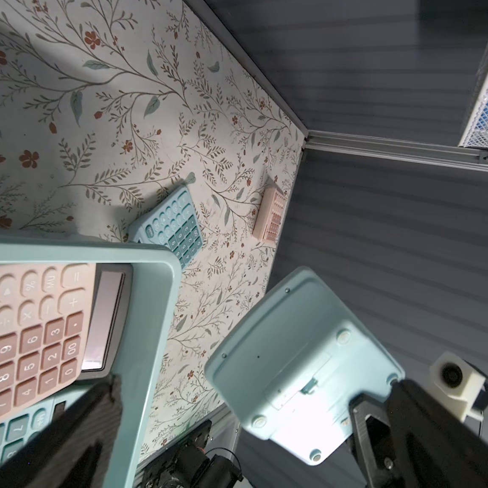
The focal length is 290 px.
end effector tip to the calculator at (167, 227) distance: 34.2 centimeters
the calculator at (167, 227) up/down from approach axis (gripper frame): down: 9.1 centimeters
